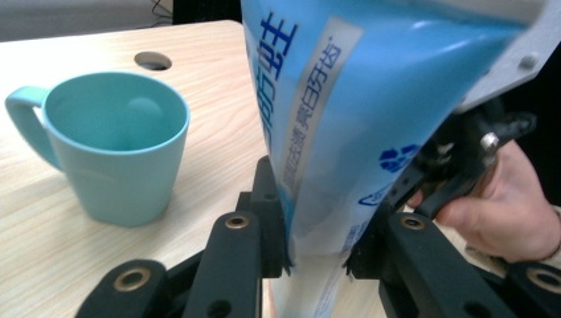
Q: Roughly how much farther back than the point at [158, 223] is the point at [249, 149]?
A: ~4.0 inches
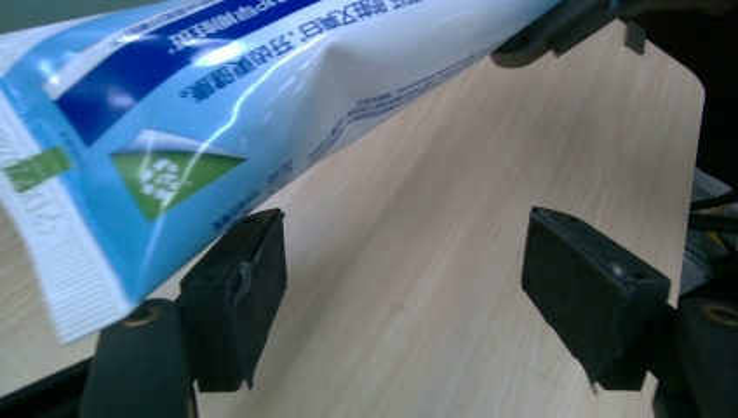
Q: Roughly how much farther back than the point at [528, 385] is the point at [648, 195]?
A: ~3.7 inches
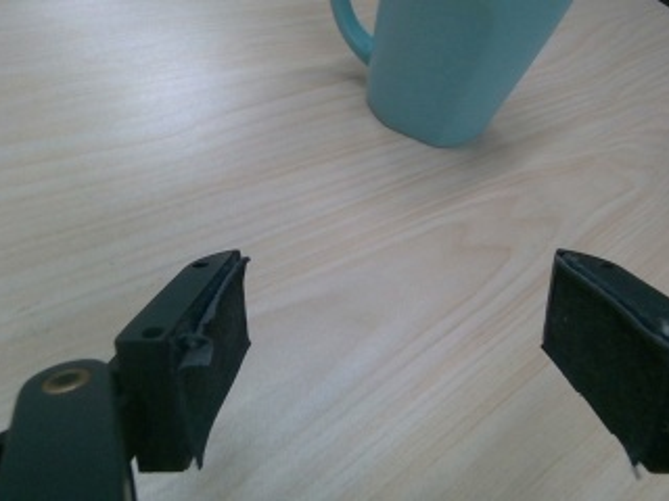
Q: Roughly how much farther back than the point at [249, 389] is the point at [607, 111]?
A: ~6.2 inches
